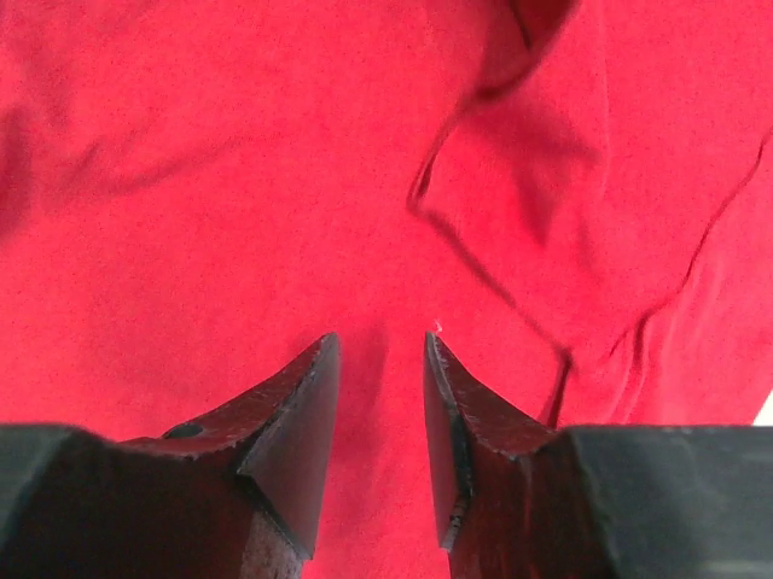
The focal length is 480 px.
Operator: Horizontal alignment with the red cloth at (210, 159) requires moving which way, left or right?
[A] right
[B] left
Robot: B
Operator: Along the direction of approach, how far does the red cloth lie ahead of the tips?
[A] 5.5cm
[B] 7.7cm
Robot: A
